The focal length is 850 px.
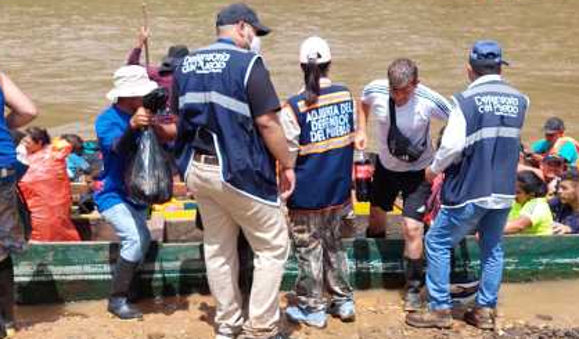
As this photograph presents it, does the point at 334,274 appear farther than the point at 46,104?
No

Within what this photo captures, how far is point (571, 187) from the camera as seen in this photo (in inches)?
271

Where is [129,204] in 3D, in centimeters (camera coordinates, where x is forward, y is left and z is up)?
(499, 94, -20)

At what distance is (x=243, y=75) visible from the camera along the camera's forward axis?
4.03 meters

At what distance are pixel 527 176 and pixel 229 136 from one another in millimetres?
2995

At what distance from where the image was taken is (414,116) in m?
4.93

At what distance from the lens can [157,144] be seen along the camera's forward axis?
472cm

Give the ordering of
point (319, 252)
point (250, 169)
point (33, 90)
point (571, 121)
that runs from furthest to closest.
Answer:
1. point (33, 90)
2. point (571, 121)
3. point (319, 252)
4. point (250, 169)

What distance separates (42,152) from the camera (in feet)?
19.3

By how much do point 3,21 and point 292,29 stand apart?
7.94 m

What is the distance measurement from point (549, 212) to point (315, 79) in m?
2.51

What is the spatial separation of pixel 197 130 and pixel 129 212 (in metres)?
1.06

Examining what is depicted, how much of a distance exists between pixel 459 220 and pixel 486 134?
1.70 ft

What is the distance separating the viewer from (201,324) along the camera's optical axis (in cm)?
509

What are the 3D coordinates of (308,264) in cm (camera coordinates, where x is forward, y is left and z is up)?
(486, -11, -55)

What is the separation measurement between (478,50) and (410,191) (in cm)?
100

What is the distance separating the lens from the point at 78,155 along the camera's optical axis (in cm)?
861

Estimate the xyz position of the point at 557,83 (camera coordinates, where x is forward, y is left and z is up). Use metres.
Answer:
(15.41, -4.92, 1.58)

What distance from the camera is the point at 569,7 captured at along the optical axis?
81.6 feet

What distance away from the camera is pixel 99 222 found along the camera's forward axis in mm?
6459

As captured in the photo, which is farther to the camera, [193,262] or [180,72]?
[193,262]

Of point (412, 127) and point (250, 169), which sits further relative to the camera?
point (412, 127)

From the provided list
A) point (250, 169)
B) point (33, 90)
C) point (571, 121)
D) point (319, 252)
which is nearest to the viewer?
point (250, 169)
